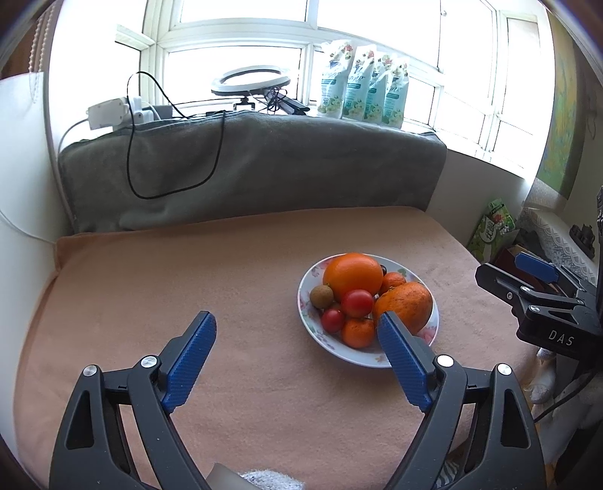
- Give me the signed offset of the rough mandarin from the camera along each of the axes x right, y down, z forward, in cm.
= (10.9, 5.2, 20.7)
